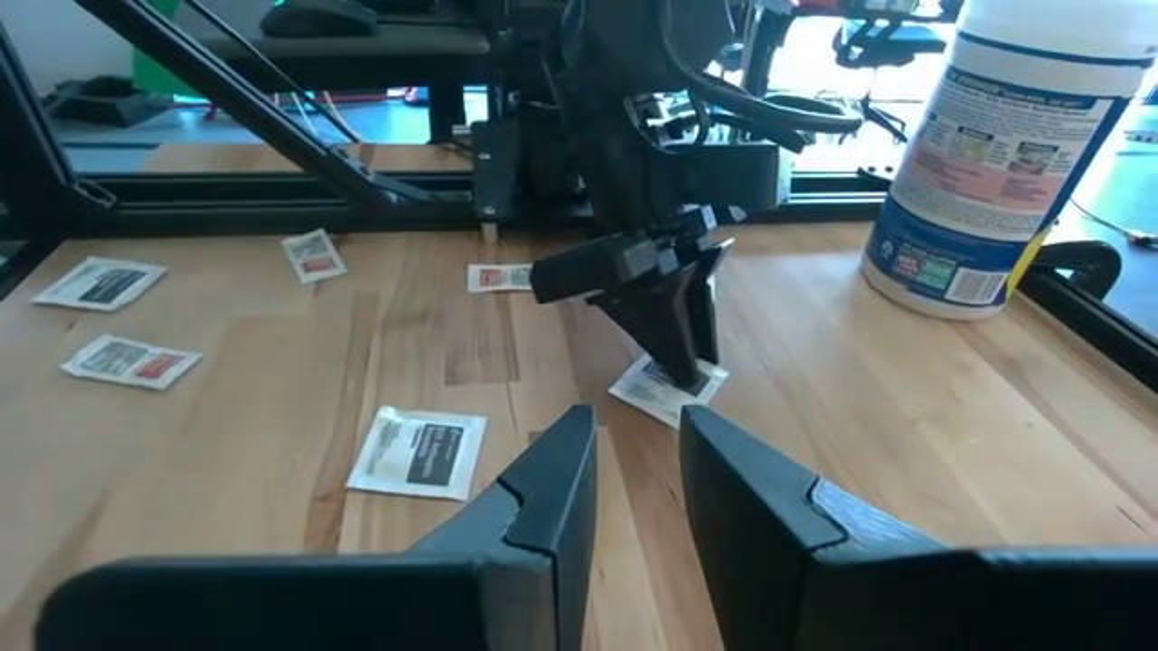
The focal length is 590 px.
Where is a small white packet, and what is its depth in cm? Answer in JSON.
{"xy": [420, 449], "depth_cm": 29.9}
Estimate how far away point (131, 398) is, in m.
0.312
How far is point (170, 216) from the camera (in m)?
0.434
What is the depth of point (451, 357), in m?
0.358
